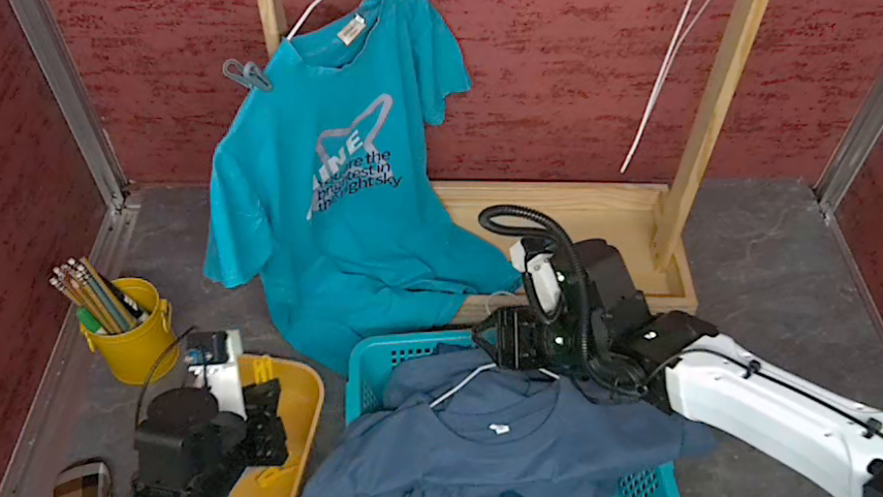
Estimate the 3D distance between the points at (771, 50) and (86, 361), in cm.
106.1
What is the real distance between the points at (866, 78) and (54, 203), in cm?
120.3
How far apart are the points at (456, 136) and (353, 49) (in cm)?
36.5
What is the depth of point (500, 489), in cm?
81.9
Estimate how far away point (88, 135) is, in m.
1.149
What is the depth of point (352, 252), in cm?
105.4
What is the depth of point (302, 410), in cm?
92.1
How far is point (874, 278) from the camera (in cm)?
116.1
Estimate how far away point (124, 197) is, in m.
1.251
